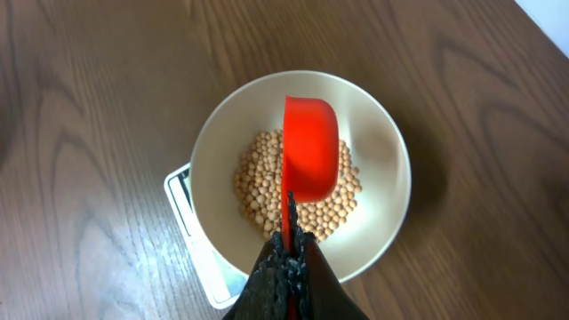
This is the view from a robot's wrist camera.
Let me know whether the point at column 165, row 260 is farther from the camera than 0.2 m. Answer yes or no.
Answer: Yes
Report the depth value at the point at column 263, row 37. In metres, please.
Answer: 0.366
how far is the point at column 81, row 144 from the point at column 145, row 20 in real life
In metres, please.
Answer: 0.187
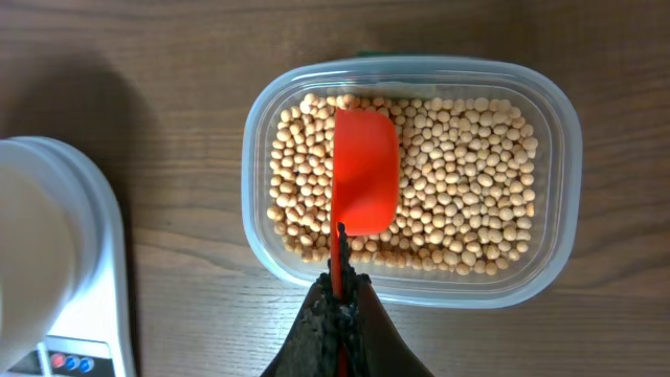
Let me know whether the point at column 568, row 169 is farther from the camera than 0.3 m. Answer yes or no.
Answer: No
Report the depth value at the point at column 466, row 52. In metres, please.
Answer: 0.219
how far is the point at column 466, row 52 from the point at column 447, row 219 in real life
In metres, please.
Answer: 0.113
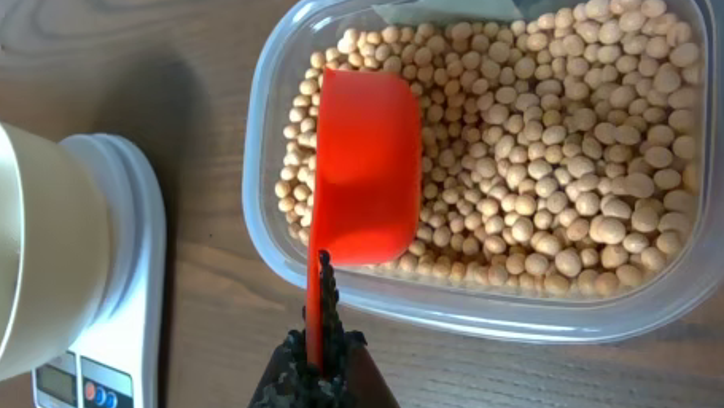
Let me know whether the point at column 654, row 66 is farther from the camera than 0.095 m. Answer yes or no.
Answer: Yes
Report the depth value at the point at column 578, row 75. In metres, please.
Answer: 0.173
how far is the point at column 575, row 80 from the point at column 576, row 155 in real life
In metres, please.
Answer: 0.026
